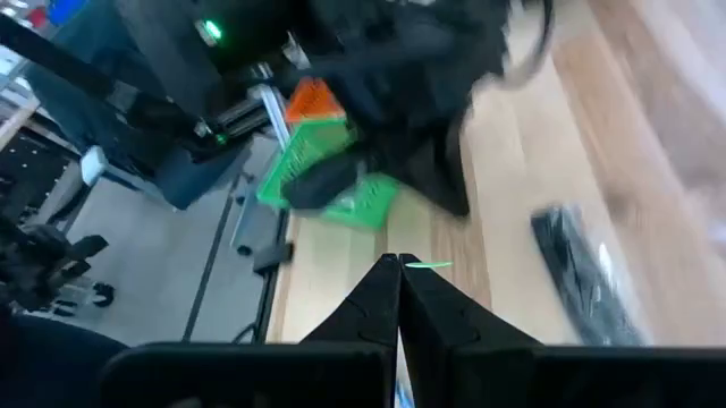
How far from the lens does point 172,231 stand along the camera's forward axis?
2558 mm

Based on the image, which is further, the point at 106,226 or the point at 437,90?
the point at 106,226

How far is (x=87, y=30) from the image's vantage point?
141.0 cm

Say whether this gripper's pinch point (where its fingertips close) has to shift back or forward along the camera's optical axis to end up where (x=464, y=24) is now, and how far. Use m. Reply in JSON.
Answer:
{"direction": "forward", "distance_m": 0.061}

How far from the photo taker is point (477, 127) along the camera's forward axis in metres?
0.36

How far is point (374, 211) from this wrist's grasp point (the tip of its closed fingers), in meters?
0.24

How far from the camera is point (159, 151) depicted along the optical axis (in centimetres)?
162.2

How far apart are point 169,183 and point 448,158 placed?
61.14 inches

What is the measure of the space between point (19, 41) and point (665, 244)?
708 millimetres

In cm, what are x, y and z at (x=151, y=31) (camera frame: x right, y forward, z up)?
(-9.3, 16.0, 7.7)

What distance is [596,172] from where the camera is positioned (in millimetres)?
274

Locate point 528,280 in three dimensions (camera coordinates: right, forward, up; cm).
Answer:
(11.8, 26.2, -5.3)

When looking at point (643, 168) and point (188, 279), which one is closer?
point (643, 168)

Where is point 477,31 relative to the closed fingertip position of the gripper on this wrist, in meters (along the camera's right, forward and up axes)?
(0.043, 0.062, 0.100)

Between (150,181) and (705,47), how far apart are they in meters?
1.82

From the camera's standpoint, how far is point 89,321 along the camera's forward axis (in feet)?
8.25

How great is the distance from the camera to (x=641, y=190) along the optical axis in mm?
250

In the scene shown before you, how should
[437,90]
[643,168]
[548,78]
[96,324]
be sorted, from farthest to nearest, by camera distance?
[96,324] > [548,78] > [643,168] > [437,90]

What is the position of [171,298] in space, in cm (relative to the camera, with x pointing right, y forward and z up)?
(-109.5, 210.1, -53.2)

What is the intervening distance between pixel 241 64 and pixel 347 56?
0.184 ft

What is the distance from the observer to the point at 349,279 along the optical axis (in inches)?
13.93

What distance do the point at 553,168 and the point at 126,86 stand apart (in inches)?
23.97

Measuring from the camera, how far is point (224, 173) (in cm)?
154.2

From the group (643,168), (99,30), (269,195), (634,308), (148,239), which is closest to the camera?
(634,308)

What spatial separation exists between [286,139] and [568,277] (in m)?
0.38

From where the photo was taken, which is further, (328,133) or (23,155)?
(23,155)

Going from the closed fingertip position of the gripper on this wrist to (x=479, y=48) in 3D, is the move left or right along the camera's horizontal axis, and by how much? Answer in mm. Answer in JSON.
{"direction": "right", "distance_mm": 45}
